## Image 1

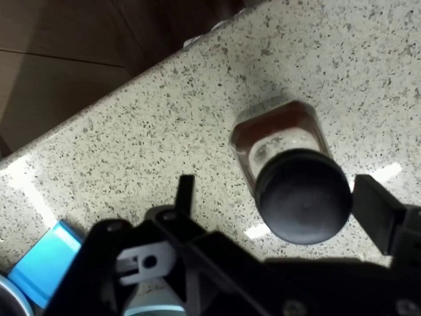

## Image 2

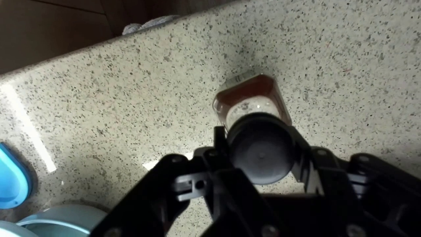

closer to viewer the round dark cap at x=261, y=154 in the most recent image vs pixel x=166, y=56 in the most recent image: The round dark cap at x=261, y=154 in the most recent image
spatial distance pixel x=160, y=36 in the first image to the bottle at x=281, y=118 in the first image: 103.6 cm
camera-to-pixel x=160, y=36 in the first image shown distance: 112.8 cm
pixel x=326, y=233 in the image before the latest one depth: 13.6 cm
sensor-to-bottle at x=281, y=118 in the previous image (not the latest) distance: 19.8 cm
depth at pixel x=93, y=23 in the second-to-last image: 102.1 cm
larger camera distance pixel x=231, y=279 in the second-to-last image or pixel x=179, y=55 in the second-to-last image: Pixel x=179, y=55 in the second-to-last image
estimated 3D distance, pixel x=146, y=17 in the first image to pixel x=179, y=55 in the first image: 89.0 cm
